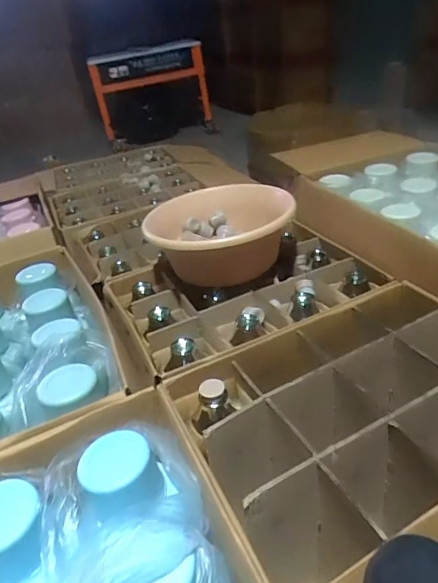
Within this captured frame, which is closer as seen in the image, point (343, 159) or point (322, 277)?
point (322, 277)

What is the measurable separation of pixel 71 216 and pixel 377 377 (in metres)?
1.347

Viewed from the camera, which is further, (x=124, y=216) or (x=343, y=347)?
(x=124, y=216)

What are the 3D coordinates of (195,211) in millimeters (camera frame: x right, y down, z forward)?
(-64, -221, 1261)

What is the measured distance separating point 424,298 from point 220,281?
0.449 m

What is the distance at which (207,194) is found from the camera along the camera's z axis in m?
1.234

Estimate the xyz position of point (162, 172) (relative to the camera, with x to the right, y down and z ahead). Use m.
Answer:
(-0.257, -0.543, 2.089)

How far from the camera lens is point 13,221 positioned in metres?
1.637

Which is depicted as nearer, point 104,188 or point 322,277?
point 322,277

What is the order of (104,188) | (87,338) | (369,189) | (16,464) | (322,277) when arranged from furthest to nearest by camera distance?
1. (104,188)
2. (369,189)
3. (322,277)
4. (87,338)
5. (16,464)

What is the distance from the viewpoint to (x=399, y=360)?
2.964ft

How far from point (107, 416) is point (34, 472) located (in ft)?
0.415

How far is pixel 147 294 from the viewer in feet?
3.875

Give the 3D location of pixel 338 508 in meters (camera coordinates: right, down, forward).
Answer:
(0.163, 0.295, 0.625)

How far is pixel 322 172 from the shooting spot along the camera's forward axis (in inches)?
63.80

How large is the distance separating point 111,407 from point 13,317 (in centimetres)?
59.2

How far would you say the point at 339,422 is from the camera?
2.876 ft

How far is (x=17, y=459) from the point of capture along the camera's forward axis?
0.673m

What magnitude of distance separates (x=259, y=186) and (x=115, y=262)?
46.7 cm

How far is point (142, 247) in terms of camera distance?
4.952 feet

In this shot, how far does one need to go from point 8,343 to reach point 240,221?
26.54 inches

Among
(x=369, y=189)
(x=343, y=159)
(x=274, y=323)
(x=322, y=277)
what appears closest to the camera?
(x=274, y=323)

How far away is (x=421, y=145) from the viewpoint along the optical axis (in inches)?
67.67
